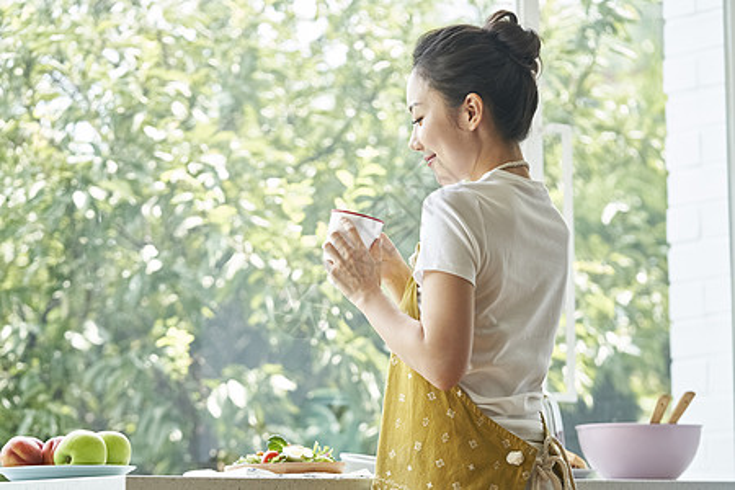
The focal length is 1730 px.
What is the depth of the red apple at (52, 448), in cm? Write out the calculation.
Endpoints: (55, 437), (45, 464)
True size ~ 5.0 cm
Size in pixels = sqrt((55 - 45)**2 + (464 - 437)**2) = 29 px
Depth = focal length * true size / size in pixels = 1730 * 5.0 / 29 = 298.3 cm
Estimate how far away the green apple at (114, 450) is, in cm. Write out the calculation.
Endpoints: (114, 431), (114, 465)
True size ~ 5.9 cm
Size in pixels = 465 - 431 = 34 px
Depth = focal length * true size / size in pixels = 1730 * 5.9 / 34 = 300.2 cm
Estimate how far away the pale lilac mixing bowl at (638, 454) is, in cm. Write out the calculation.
Endpoints: (580, 447), (699, 447)
True size ~ 23.1 cm
Size in pixels = 699 - 580 = 119 px
Depth = focal length * true size / size in pixels = 1730 * 23.1 / 119 = 335.8 cm
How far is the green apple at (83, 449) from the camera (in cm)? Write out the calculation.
Endpoints: (53, 453), (107, 452)
True size ~ 9.0 cm
Size in pixels = sqrt((107 - 53)**2 + (453 - 452)**2) = 54 px
Depth = focal length * true size / size in pixels = 1730 * 9.0 / 54 = 288.3 cm
